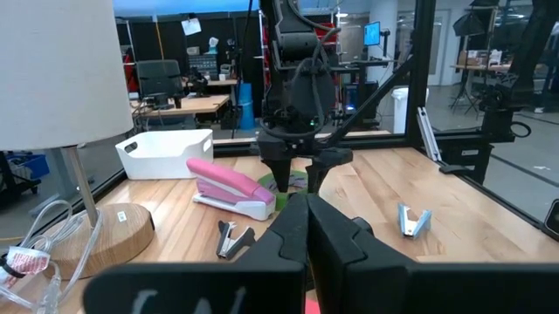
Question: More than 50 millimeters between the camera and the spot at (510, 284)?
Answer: No

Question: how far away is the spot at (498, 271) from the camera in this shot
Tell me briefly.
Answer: 35 millimeters.

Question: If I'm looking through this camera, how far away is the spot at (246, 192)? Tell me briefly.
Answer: Close to 455 millimeters.

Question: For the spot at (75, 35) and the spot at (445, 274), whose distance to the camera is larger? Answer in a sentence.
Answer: The spot at (75, 35), it's more distant.

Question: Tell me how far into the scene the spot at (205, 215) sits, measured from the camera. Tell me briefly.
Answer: Roughly 482 millimeters.

